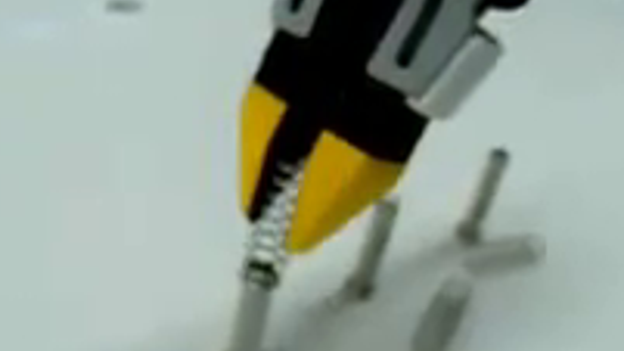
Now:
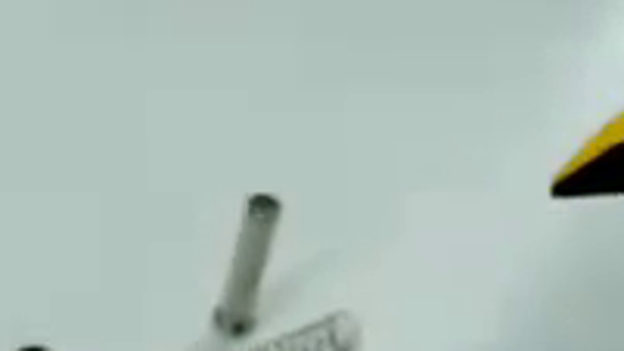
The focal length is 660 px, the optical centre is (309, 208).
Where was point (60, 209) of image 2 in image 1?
hidden
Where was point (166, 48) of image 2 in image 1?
hidden
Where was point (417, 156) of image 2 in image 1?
[585, 167]
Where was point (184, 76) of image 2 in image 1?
hidden
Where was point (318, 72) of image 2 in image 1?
[517, 105]
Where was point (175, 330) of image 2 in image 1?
[431, 233]
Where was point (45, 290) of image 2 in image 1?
hidden
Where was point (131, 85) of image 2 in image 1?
hidden
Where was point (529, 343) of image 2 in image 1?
out of view
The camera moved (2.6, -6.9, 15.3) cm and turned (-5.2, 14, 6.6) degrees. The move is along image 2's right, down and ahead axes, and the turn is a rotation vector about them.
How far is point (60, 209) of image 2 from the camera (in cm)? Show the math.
Same point in image 1: hidden, so can't triangulate
Estimated depth ~ 26.9 cm
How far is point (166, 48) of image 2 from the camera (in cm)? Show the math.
Same point in image 1: hidden, so can't triangulate
Estimated depth ~ 40.9 cm
